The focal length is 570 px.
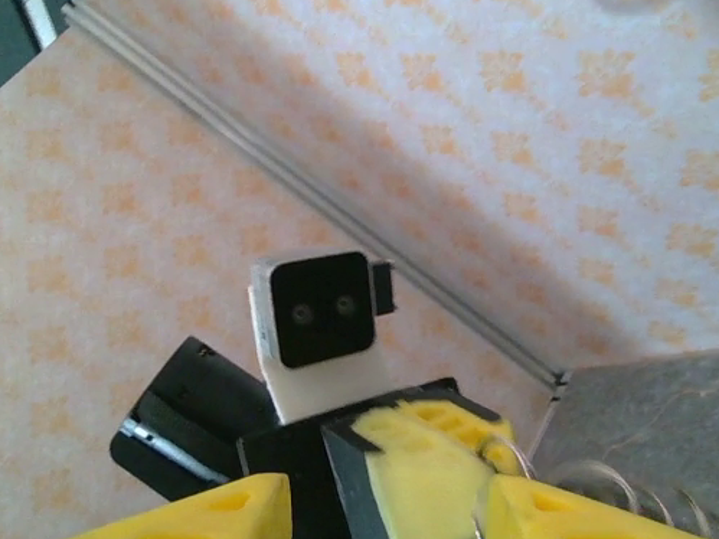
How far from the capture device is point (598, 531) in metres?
0.068

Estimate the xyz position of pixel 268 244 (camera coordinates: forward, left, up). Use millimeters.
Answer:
(876, 138, 38)

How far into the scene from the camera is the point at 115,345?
78.4 centimetres

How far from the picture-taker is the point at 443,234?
2.655ft

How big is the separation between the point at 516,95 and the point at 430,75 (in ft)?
0.308

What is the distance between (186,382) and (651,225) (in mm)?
480

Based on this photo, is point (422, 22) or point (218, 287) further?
point (218, 287)

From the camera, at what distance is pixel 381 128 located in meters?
0.692

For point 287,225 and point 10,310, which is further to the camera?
point 287,225

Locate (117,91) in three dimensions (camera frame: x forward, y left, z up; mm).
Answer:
(863, 360, 264)

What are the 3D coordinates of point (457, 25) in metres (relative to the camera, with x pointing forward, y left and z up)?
(0.502, -0.087, 0.217)

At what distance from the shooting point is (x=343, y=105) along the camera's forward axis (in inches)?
27.51

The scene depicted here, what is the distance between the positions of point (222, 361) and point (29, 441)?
59.9cm

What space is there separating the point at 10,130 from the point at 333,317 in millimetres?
789

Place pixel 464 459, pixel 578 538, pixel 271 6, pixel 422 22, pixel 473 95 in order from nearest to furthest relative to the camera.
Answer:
1. pixel 578 538
2. pixel 464 459
3. pixel 422 22
4. pixel 473 95
5. pixel 271 6

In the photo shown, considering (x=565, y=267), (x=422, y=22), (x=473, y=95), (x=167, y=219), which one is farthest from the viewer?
(x=167, y=219)

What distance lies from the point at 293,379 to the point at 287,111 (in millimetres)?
629

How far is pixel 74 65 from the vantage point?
0.853 m

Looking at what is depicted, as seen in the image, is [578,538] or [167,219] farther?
[167,219]

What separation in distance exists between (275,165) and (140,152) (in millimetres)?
197

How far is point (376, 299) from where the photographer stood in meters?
0.237

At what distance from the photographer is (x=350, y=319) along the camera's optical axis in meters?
0.220

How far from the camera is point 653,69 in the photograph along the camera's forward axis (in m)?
0.424
